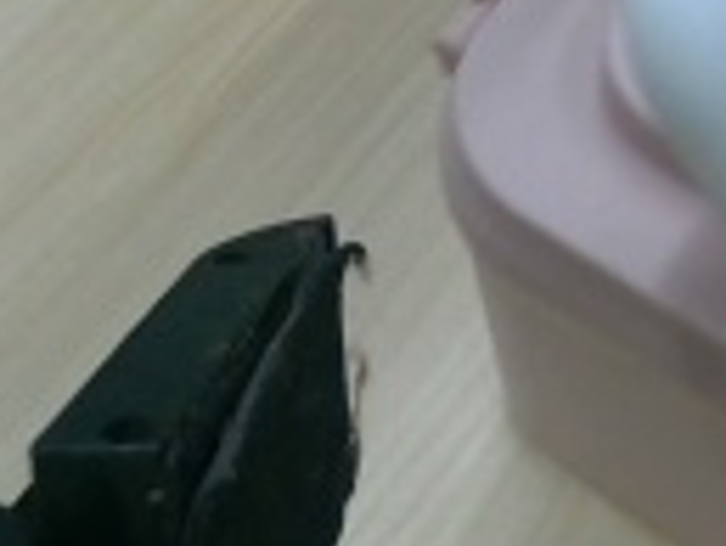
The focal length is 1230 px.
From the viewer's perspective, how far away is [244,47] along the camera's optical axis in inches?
14.34

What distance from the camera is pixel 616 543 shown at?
0.962ft

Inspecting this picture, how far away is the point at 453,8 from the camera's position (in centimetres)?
35.9

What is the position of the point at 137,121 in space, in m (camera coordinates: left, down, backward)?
(0.061, -0.043, -0.360)

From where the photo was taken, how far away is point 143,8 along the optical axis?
0.38m

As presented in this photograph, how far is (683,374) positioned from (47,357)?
0.663 ft

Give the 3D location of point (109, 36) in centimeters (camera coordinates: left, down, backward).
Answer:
(7.1, -6.9, -37.3)

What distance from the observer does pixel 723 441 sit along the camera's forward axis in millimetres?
203

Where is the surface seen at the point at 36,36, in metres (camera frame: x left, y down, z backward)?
(0.092, -0.069, -0.376)

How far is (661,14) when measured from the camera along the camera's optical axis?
0.387 feet

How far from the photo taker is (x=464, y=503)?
0.30 meters

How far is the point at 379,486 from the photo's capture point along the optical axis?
30.9 cm

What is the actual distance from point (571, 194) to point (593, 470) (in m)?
0.12

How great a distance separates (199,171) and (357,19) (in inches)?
2.51

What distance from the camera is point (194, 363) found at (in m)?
0.08
